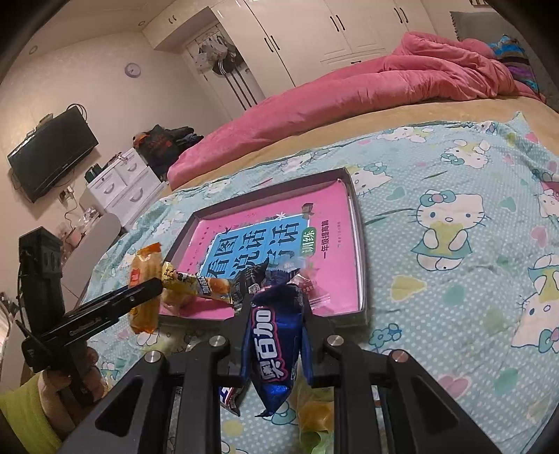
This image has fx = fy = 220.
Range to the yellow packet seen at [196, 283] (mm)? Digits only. 240
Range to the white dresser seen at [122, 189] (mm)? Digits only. 1237
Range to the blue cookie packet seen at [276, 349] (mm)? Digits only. 87
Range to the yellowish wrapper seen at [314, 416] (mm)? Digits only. 109
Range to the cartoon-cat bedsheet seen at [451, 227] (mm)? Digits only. 176
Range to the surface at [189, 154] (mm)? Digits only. 839
